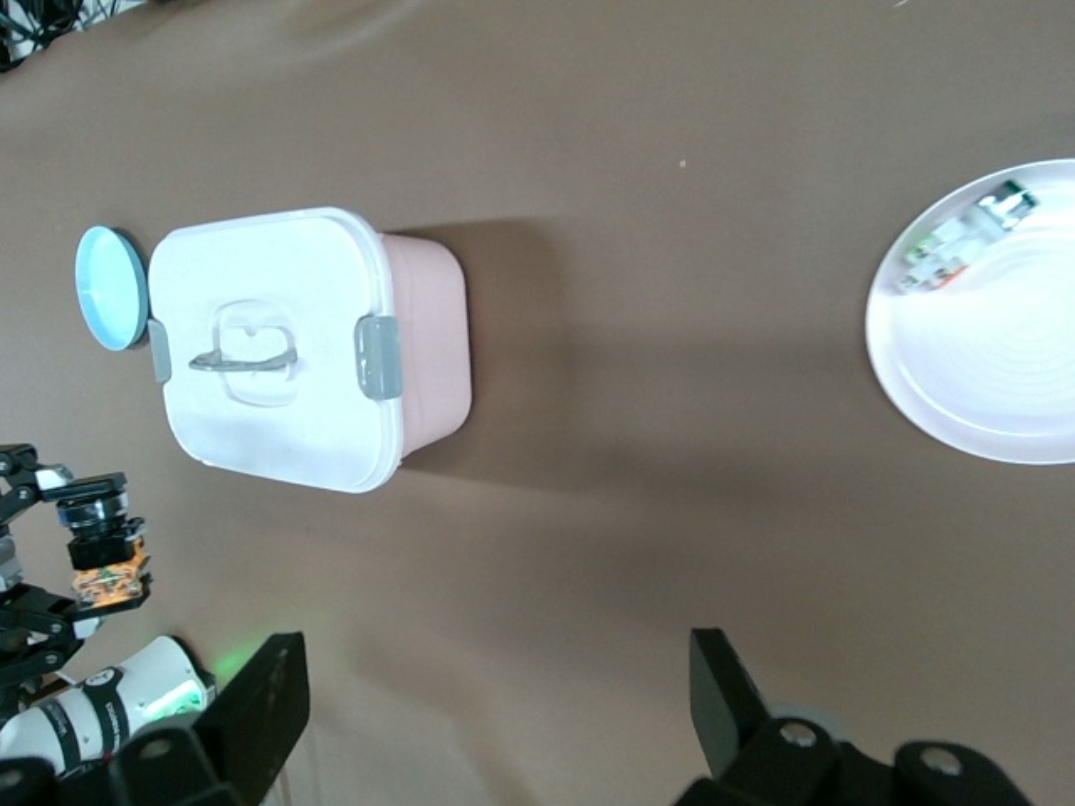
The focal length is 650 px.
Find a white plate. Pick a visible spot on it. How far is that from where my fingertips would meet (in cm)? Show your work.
Where the fingertips would meet: at (498, 642), depth ≈ 16.4 cm
White plate: at (971, 356), depth ≈ 42.7 cm
Ahead = object depth - fingertip depth = 42.7 - 16.4 = 26.3 cm
Right of the fingertips ≈ 29.6 cm
Down from the fingertips ≈ -9.2 cm
Total distance = √(ahead² + right² + down²) = √(26.3² + 29.6² + (-9.2)²) = 40.7 cm
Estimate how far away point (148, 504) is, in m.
1.070
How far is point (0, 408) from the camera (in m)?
1.337
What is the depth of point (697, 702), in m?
0.144
